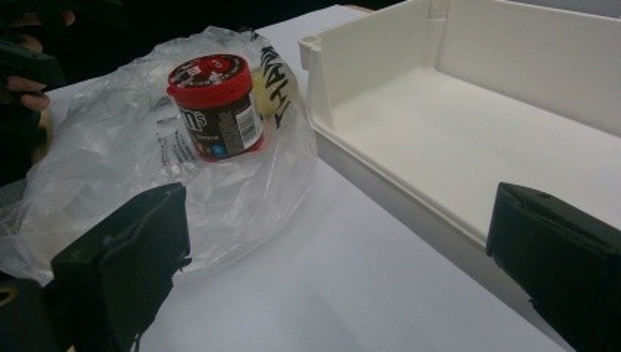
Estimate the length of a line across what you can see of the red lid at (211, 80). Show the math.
Physical size ≈ 6.4 cm
Endpoints: (167, 92), (248, 71)
Apparent size = √((248 − 167)² + (92 − 71)²) = 84 px
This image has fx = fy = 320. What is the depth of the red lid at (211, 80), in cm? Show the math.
Depth = focal length × physical size ÷ apparent size = 320 × 6.4 ÷ 84 = 24.4 cm
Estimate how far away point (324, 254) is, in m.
0.21
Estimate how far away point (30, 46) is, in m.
0.28
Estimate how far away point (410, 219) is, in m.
0.22
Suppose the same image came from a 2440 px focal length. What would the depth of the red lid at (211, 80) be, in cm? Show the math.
Depth = focal length × physical size ÷ apparent size = 2440 × 6.4 ÷ 84 = 185.9 cm
